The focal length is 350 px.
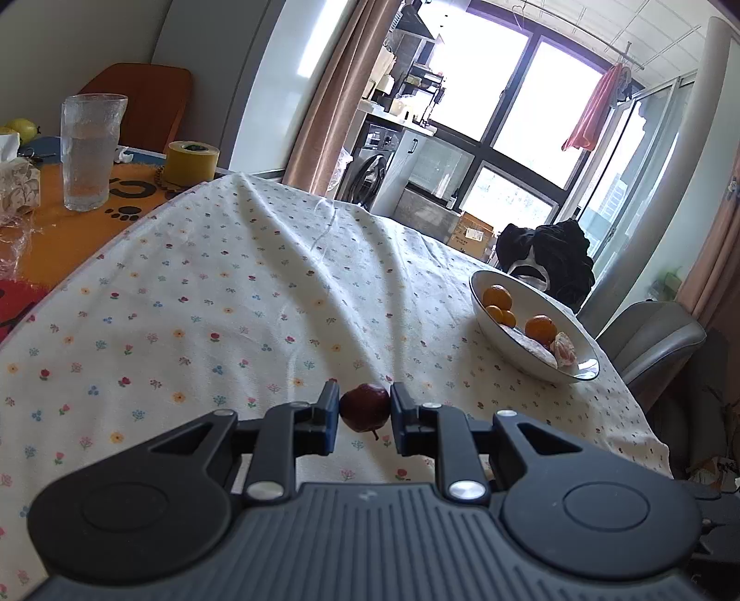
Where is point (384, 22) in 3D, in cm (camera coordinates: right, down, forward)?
(6.9, -109.8, 98.1)

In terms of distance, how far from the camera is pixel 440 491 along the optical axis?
60 millimetres

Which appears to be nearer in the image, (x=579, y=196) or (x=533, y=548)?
(x=533, y=548)

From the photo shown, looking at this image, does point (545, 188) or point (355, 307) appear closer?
point (355, 307)

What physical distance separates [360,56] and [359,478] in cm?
133.7

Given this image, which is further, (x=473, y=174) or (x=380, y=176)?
(x=473, y=174)

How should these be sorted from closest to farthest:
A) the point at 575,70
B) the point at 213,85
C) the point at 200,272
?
the point at 200,272 < the point at 213,85 < the point at 575,70

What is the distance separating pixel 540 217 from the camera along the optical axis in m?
2.62

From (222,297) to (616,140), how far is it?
2518 millimetres

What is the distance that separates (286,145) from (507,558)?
1276mm

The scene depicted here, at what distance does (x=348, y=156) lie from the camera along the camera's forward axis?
4.854 ft

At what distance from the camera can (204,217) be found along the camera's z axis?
0.35 m

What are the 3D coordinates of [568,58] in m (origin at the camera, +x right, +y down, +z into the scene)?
(1.657, -2.056, 1.880)

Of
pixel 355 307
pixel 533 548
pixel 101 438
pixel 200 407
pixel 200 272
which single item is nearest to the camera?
pixel 533 548

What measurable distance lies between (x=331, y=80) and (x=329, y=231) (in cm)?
93.7

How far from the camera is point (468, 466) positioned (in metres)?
0.07

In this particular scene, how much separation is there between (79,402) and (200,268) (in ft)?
0.55

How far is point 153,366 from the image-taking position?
0.601 feet

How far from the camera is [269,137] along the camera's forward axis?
3.252ft

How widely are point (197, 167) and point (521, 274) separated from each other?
1.23 meters

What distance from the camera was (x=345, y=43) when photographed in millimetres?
956

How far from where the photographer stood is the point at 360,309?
330mm

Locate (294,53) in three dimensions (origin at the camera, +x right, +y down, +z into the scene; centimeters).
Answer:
(-21.7, -77.9, 82.1)
